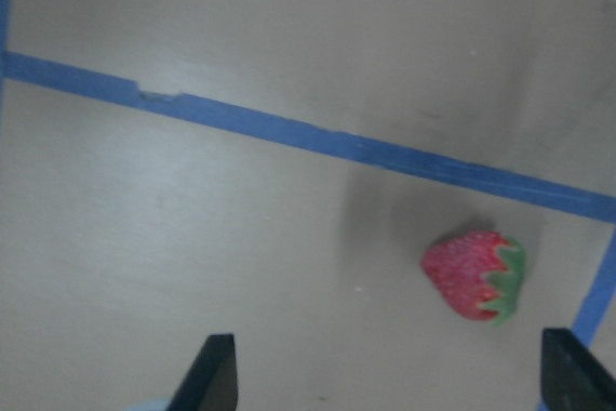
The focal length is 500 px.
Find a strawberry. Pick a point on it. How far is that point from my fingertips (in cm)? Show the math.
Where the fingertips would meet: pixel (385, 342), depth ≈ 16.0 cm
Strawberry: pixel (473, 268), depth ≈ 16.9 cm
Forward = object depth − fingertip depth = 16.9 − 16.0 = 0.9 cm
Right of the fingertips ≈ 3.0 cm
Down from the fingertips ≈ -2.2 cm
Total distance = √(forward² + right² + down²) = √(0.9² + 3.0² + (-2.2)²) = 3.8 cm
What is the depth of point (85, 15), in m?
0.176
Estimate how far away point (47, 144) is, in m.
0.187
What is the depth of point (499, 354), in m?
0.204
